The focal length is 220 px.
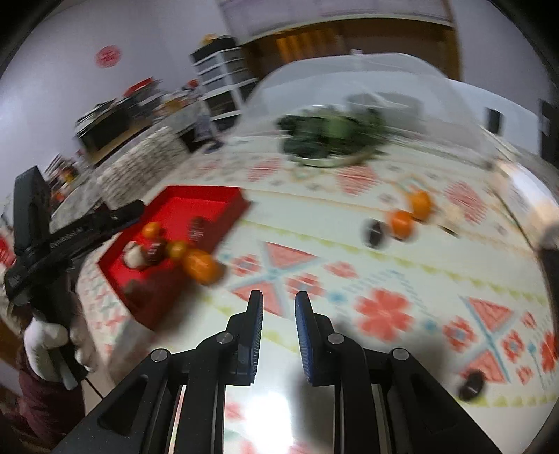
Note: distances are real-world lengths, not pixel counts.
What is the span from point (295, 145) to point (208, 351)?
34.7 centimetres

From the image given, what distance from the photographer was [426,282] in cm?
17.3

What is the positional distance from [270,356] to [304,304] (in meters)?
0.100

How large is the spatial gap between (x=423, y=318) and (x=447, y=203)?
17.8cm

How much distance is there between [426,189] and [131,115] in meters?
1.637

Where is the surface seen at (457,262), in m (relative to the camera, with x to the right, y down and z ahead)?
(0.198, 0.023, 0.171)

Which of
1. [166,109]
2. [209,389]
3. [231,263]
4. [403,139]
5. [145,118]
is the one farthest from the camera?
[166,109]

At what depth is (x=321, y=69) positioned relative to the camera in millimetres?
420

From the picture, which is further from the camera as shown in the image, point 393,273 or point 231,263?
point 231,263

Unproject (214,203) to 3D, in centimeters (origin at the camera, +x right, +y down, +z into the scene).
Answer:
(-10.9, -6.7, 36.4)

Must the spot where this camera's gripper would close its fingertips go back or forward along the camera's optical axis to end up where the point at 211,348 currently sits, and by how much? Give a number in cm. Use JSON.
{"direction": "back", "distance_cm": 5.8}

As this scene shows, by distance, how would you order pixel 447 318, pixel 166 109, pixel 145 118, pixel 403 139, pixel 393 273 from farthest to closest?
pixel 166 109 > pixel 145 118 > pixel 403 139 > pixel 393 273 > pixel 447 318

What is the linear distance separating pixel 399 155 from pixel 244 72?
1502 mm

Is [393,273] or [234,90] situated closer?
[393,273]

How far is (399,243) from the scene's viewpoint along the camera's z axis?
0.212 meters

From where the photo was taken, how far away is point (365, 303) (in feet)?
0.596

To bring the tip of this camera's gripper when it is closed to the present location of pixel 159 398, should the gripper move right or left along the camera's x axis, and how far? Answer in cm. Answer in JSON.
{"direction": "left", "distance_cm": 3.7}

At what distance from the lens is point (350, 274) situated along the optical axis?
0.207m

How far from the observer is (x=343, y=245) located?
0.234m

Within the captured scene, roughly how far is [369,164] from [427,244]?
0.190 m

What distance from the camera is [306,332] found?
0.276 ft

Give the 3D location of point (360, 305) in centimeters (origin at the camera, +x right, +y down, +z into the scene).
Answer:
(7.8, 6.0, 18.2)

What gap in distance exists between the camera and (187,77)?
149.4 cm

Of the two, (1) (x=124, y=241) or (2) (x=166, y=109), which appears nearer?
(1) (x=124, y=241)

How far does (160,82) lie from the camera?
1.331 meters

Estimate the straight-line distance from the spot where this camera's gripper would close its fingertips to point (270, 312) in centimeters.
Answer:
8.2

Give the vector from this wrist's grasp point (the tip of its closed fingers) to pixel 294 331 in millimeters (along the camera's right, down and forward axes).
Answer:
(15, 46, 54)
